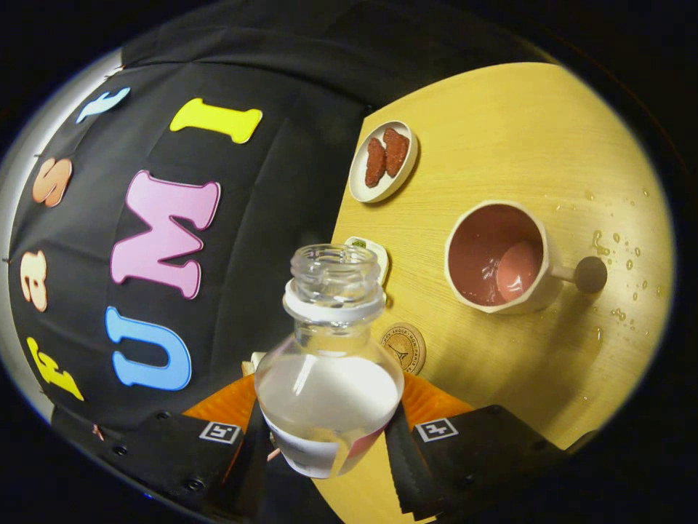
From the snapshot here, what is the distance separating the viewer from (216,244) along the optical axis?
58.3cm

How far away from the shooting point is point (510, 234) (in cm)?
18.6

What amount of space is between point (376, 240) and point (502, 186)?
25.9 centimetres

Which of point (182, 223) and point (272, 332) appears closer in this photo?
point (182, 223)

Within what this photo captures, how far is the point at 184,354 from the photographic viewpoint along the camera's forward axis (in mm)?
541

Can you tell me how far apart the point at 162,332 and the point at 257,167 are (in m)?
0.634

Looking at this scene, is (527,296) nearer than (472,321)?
Yes

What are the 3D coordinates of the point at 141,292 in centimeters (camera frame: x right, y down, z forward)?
(-59.2, 9.2, 48.6)

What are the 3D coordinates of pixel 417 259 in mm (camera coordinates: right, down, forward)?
(102, -5, 343)

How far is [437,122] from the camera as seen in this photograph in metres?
0.357

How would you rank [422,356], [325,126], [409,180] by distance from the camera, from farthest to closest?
[325,126] > [409,180] > [422,356]

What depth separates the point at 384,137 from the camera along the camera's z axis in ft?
1.549

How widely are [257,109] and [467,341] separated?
0.897 meters

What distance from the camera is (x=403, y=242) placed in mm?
380

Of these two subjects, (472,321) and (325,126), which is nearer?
(472,321)

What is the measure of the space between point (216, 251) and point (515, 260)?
0.658 metres

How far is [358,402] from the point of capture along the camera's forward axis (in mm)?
77

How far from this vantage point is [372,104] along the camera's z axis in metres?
0.802

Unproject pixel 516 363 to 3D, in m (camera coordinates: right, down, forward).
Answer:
(0.170, 0.111, 0.172)

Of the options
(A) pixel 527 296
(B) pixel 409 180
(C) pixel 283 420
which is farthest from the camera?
(B) pixel 409 180

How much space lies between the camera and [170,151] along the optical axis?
491 mm

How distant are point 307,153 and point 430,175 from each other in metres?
0.482

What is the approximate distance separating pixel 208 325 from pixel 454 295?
2.087 feet
